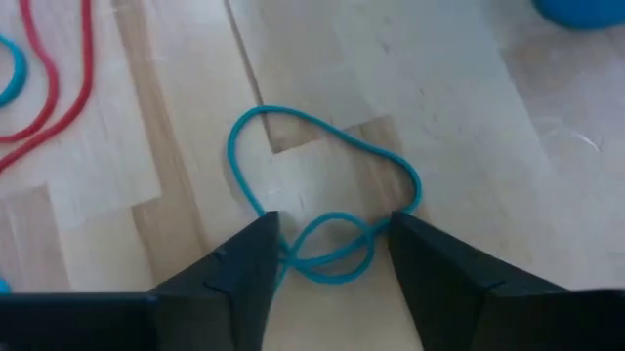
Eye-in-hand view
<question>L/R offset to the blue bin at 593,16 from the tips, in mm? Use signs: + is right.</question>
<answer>+74</answer>
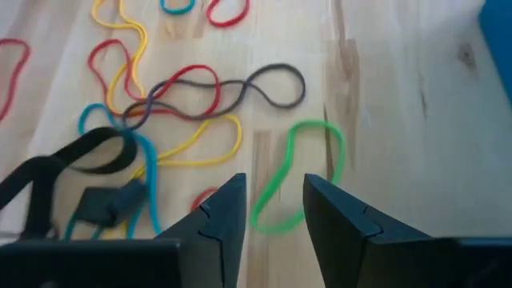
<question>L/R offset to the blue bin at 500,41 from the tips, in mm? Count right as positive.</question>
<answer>+126</answer>
